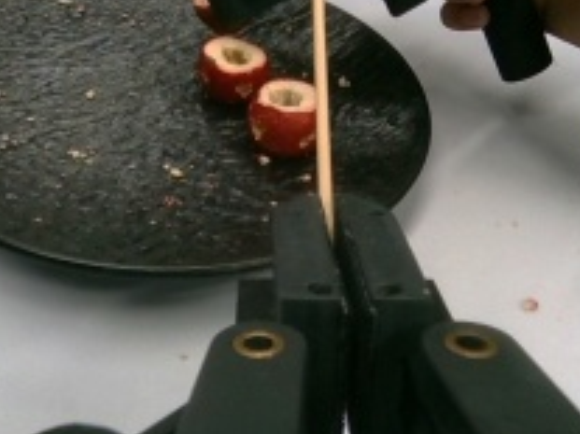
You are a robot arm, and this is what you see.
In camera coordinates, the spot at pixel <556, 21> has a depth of 27 cm.
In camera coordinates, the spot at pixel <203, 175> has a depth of 22 cm.
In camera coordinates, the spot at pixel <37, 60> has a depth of 25 cm.
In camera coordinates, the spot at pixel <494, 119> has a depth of 29 cm.
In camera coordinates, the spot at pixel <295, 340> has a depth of 7 cm.
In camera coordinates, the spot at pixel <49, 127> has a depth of 23 cm.
